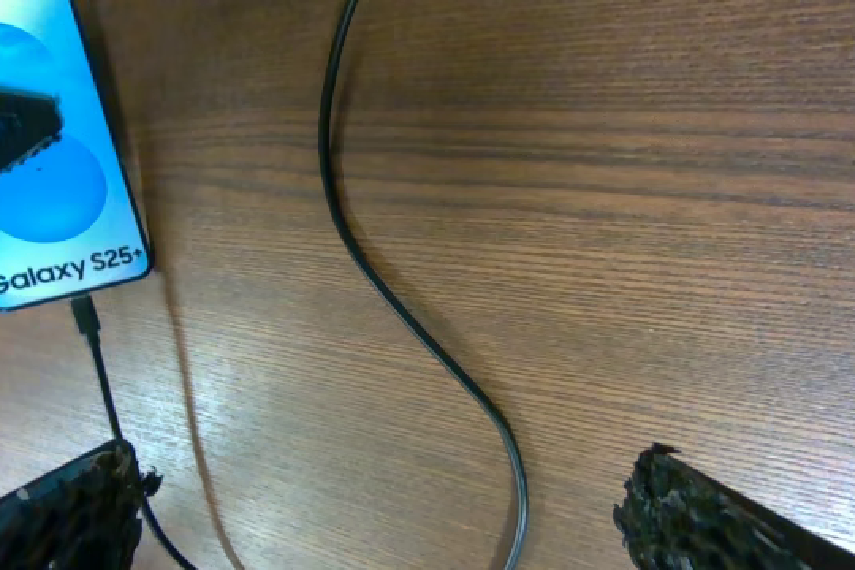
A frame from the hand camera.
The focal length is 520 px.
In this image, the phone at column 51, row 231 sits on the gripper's left.
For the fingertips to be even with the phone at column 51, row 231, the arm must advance 165 millimeters.
